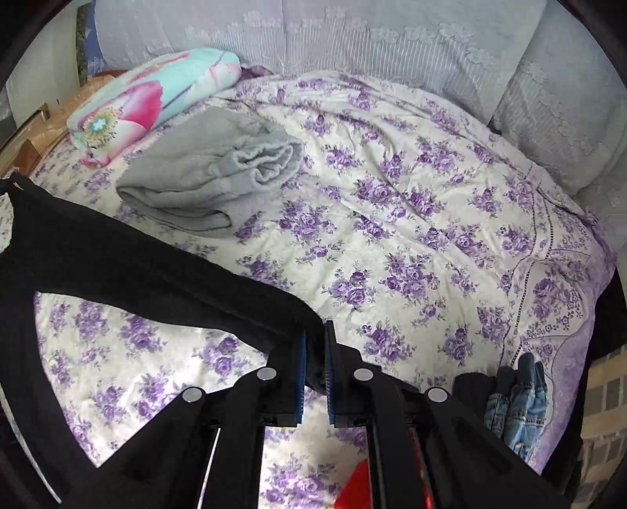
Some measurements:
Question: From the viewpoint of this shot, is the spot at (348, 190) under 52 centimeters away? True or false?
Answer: True

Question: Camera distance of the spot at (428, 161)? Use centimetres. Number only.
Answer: 30.2

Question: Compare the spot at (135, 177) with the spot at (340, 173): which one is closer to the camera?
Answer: spot at (135, 177)

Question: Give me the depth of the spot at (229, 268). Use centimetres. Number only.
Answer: 26.8

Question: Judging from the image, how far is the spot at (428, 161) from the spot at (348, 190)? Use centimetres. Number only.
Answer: 13.2

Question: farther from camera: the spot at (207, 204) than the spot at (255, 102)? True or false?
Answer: False

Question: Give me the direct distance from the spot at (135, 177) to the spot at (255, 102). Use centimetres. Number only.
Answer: 29.9

